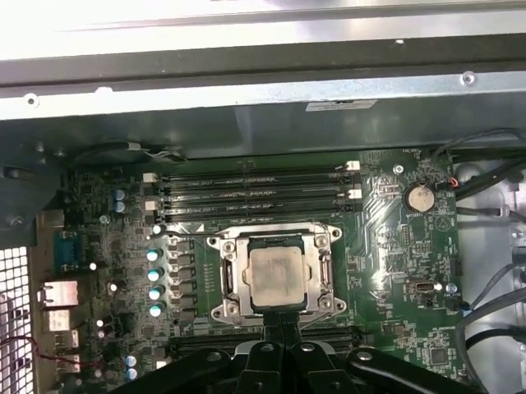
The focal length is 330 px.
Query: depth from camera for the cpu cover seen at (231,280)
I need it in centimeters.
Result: 24.3
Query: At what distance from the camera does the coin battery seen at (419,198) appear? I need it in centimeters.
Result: 24.5
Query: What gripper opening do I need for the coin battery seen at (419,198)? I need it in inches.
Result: 0.9
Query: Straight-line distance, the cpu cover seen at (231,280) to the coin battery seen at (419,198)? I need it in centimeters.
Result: 15.4
